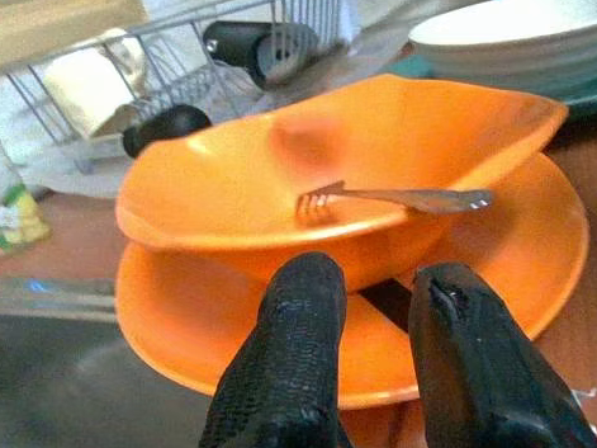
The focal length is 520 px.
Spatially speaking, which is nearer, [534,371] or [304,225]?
[534,371]

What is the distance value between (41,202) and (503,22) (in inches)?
17.37

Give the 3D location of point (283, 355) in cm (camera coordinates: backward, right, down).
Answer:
(-6.7, -0.2, 1.7)

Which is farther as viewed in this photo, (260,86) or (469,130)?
(260,86)

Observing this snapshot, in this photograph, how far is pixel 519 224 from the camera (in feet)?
0.741

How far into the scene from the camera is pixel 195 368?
0.181 m

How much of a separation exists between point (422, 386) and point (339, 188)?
0.195 metres

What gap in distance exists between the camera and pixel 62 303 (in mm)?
308

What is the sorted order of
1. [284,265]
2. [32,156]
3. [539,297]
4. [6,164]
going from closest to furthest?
[284,265]
[539,297]
[6,164]
[32,156]

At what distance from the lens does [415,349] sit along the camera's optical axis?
94mm

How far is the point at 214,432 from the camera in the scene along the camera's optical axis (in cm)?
6.2

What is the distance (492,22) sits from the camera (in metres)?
0.418

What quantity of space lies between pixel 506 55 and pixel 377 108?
0.288 ft

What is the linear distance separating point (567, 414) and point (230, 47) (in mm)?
601

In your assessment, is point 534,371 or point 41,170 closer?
point 534,371

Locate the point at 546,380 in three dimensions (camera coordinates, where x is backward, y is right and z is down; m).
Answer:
(-0.063, 0.032, 0.020)

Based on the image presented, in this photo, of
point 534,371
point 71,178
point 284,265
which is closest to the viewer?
point 534,371

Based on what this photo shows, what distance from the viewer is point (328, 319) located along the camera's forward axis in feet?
0.254

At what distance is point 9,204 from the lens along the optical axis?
397 mm

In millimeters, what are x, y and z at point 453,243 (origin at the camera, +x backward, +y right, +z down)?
(-226, 70, 9)

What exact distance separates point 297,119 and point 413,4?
0.522 m

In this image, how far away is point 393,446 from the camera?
15.8cm

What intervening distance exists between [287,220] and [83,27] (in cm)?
49.9
